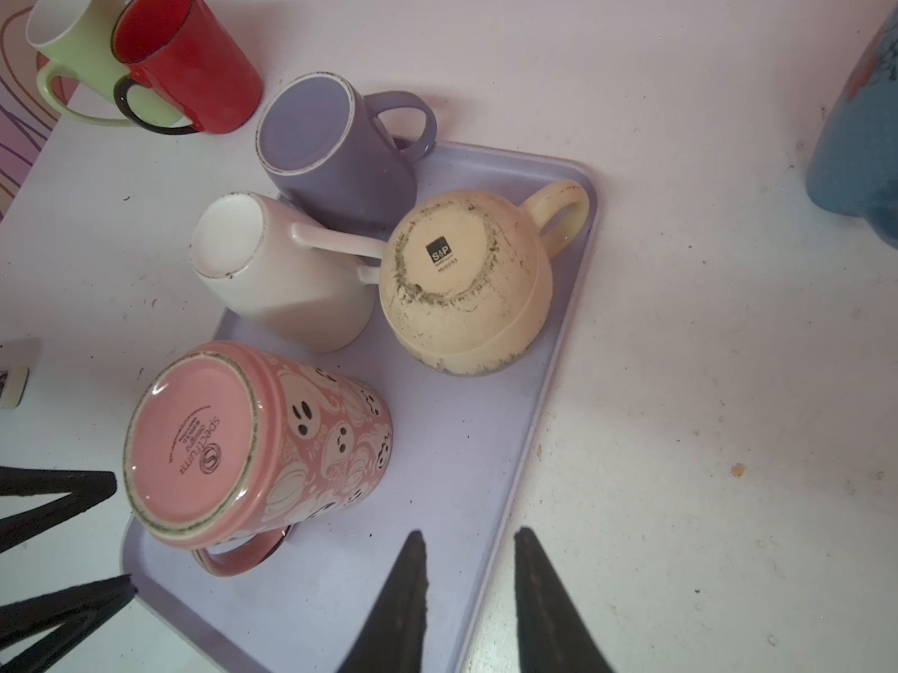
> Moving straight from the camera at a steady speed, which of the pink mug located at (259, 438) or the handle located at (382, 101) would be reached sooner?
The pink mug.
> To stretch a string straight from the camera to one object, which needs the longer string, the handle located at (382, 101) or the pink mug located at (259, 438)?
The handle.
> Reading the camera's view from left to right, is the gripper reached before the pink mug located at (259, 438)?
No.
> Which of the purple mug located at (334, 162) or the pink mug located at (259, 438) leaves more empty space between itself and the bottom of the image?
The purple mug.
